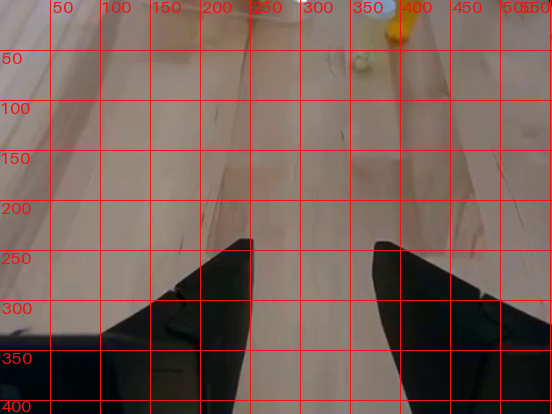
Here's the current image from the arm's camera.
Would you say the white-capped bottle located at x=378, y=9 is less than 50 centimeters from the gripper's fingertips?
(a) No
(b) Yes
b
